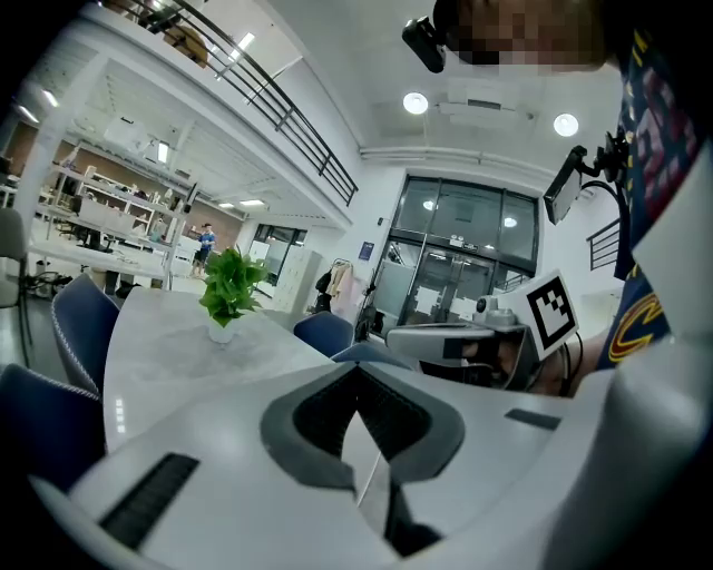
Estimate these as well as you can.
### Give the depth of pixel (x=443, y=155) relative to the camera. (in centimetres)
Maybe 324.3 cm.

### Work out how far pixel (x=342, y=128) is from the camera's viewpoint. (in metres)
3.359 m from the camera.

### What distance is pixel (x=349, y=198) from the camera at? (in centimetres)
Maybe 434.5 cm.

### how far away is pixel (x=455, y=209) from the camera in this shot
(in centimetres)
That's 362.8 cm.

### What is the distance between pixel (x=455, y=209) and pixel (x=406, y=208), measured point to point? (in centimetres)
125.3 cm or so.

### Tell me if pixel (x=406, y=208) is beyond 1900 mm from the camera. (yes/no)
Yes.

